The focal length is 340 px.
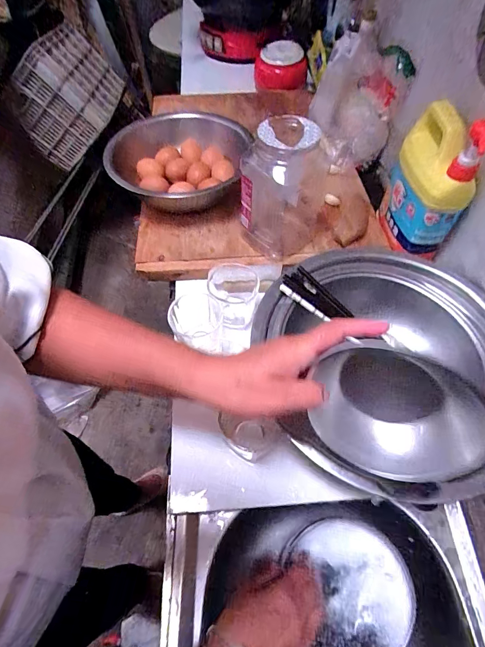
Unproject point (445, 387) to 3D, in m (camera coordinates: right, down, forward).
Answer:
(0.166, 0.053, 0.279)

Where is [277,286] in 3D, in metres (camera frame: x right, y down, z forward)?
(0.046, -0.048, 0.455)

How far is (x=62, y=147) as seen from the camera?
1251 millimetres

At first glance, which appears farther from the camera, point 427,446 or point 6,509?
point 427,446

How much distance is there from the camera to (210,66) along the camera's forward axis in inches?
44.42

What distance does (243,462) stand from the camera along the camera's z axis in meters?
0.41

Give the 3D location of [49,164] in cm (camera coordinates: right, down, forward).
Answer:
(-71.3, -58.4, 126.7)

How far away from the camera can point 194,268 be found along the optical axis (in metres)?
0.56

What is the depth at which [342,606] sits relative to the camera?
398mm

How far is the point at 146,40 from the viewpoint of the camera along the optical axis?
1588 mm

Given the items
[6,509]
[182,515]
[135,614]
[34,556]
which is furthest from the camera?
[135,614]

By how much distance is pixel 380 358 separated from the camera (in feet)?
0.94

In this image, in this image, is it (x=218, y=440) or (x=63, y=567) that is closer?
(x=63, y=567)

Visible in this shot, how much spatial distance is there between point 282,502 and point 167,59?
1.84 metres

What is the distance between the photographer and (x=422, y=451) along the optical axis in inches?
11.35

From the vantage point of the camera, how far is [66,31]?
1.35 meters

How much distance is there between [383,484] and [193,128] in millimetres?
682

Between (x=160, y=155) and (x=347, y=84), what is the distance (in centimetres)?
42.7

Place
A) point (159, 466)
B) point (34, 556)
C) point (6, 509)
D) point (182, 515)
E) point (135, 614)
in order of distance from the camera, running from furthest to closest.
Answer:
point (159, 466), point (135, 614), point (182, 515), point (34, 556), point (6, 509)

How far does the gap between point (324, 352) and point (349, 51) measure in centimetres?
73.6

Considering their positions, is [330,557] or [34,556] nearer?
[34,556]

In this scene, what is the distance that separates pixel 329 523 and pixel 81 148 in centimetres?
142.5

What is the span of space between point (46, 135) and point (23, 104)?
4.00 inches
